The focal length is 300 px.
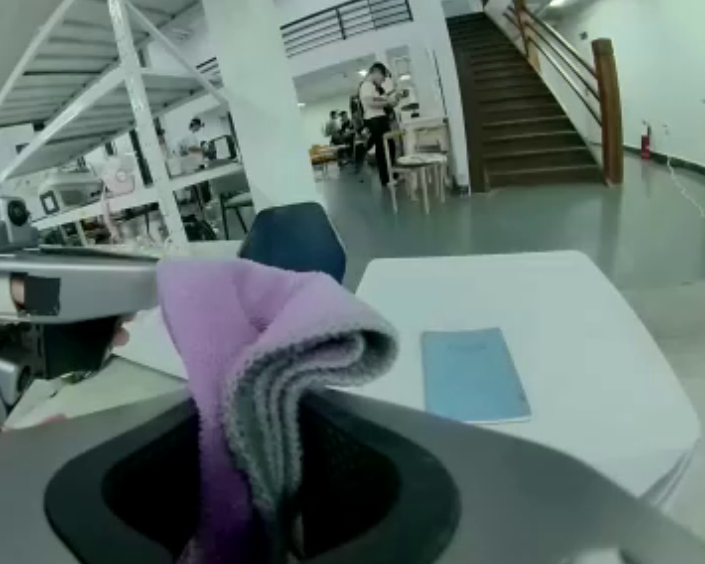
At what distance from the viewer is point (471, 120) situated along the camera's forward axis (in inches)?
100.36

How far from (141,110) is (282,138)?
59.0cm

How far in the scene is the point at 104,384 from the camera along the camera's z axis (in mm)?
1352

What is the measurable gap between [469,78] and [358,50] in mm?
4006

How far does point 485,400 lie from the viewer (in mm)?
463

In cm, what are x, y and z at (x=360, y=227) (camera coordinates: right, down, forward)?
(7.8, -46.8, 261.6)

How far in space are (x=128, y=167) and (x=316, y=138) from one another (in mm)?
5686

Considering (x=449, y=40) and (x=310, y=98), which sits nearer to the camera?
(x=449, y=40)

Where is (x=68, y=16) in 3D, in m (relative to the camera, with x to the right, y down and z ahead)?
(-1.011, -1.025, 0.521)

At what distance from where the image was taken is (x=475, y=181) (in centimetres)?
277.4

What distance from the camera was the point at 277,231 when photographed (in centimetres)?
116.6

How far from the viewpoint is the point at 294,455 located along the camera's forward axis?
0.320 ft

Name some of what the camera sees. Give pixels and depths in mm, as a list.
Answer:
- notebook [473, 374]: 511 mm
- folded purple cloth [251, 394]: 83 mm

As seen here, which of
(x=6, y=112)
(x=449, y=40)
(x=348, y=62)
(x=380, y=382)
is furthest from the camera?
(x=348, y=62)

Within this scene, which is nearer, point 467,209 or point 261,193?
point 261,193

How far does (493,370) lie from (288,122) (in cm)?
113.5

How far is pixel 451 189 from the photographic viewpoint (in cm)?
304.7

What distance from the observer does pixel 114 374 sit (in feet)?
4.682
